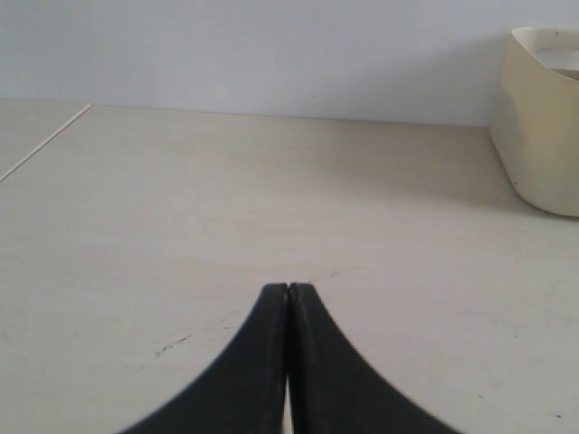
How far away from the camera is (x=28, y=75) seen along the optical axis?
700mm

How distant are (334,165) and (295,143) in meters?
0.08

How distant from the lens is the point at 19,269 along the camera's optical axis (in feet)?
1.32

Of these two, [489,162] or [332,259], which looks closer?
[332,259]

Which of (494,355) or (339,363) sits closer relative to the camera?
(339,363)

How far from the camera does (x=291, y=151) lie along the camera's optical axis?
0.60 m

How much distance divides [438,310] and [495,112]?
0.37 m

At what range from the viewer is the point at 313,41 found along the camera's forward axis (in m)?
0.62

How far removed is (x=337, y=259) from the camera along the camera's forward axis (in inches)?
16.47

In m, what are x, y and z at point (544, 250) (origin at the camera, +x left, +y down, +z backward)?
(-0.245, 0.052, -0.431)

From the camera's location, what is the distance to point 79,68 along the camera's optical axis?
26.95 inches

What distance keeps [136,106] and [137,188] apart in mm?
248

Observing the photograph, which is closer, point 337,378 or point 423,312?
point 337,378

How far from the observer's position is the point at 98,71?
0.69m

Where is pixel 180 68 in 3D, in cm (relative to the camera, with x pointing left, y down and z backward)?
(16.1, -19.3, -66.9)

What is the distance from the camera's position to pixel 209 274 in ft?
1.31

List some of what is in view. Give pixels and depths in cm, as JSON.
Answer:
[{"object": "pale worktop", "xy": [182, 200], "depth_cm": 49.9}, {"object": "cream bin", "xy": [543, 127], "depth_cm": 45.7}]

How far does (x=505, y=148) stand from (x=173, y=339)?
451 millimetres
